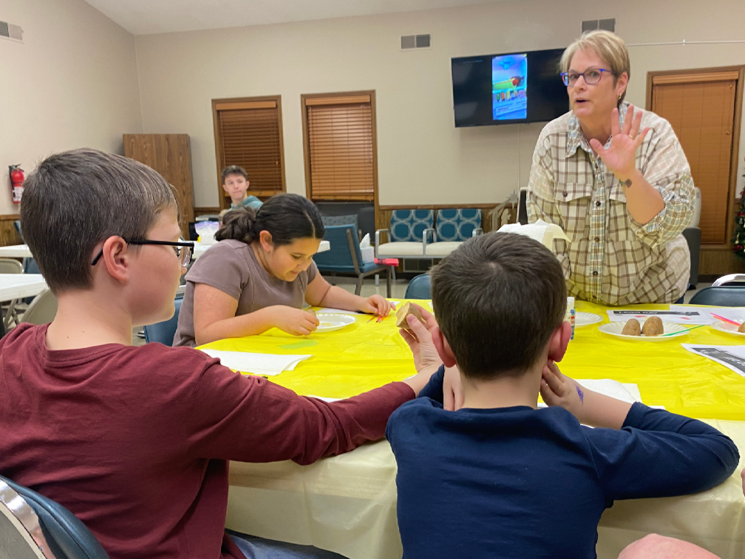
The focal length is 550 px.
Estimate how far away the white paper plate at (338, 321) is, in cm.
186.0
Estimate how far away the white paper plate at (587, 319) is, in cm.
167.3
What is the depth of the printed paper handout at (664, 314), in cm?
171.5
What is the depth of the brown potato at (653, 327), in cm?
149.4
